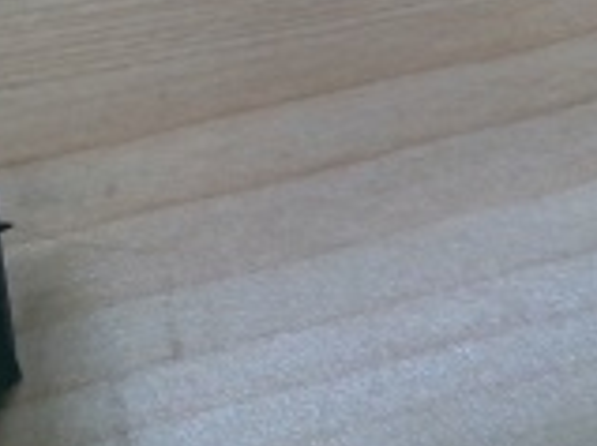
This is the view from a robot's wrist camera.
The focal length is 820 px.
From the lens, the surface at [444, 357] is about 0.116 meters away.
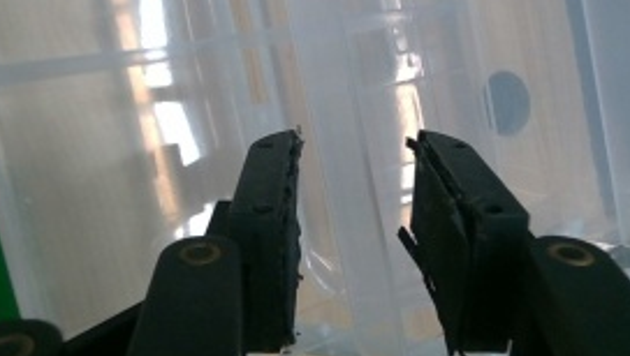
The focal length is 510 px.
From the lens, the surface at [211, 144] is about 0.284 meters away.
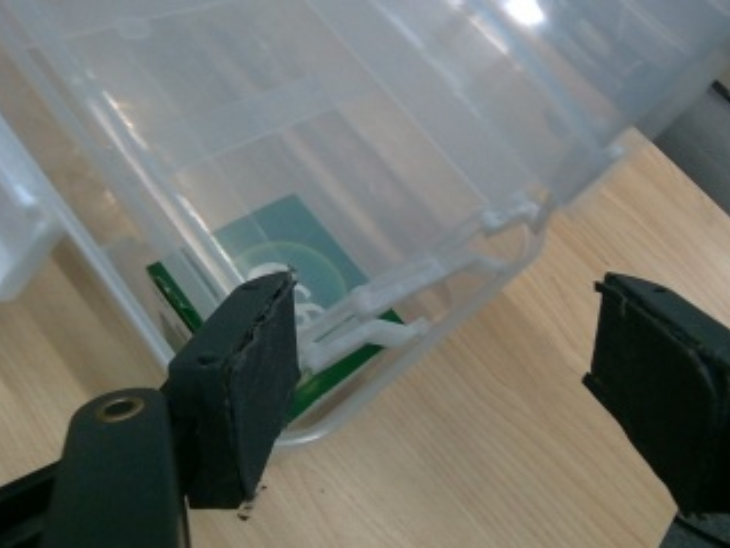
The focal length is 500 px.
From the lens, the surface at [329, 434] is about 0.271 meters away.
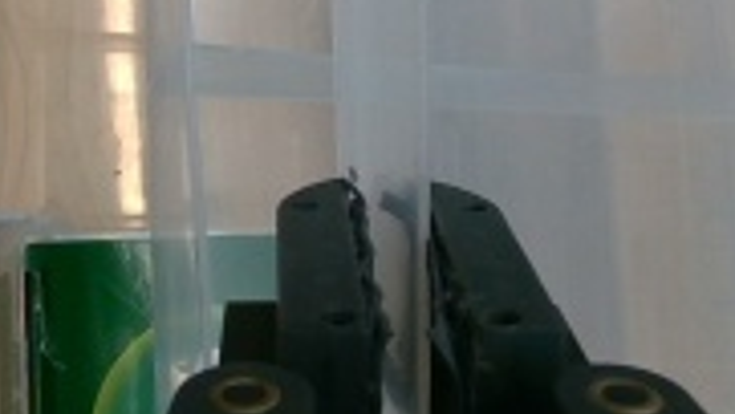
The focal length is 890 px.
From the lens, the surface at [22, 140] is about 0.250 meters away.
